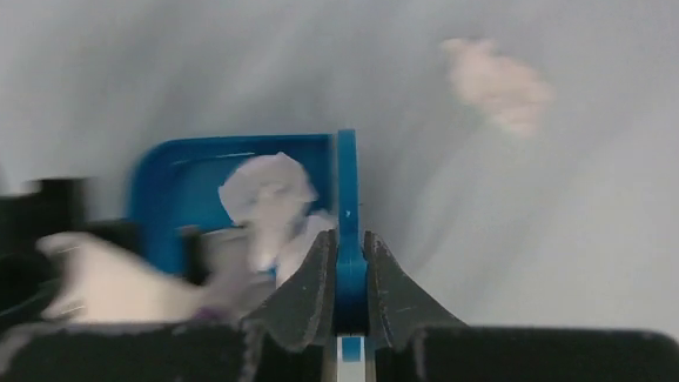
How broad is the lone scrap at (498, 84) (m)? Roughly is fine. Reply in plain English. The width across the lone scrap at (498, 84) works out to 0.04 metres.
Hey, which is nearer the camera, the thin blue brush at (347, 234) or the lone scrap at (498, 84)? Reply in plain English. Looking at the thin blue brush at (347, 234) and the lone scrap at (498, 84), the camera sits closer to the thin blue brush.
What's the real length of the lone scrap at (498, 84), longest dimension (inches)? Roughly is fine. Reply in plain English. At its longest, the lone scrap at (498, 84) measures roughly 3 inches.
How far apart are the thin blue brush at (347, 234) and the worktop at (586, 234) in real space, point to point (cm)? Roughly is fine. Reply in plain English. distance from the thin blue brush at (347, 234) to the worktop at (586, 234) is roughly 18 centimetres
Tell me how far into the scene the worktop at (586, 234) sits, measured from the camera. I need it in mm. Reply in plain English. In camera coordinates, the worktop at (586, 234) has a depth of 246 millimetres.
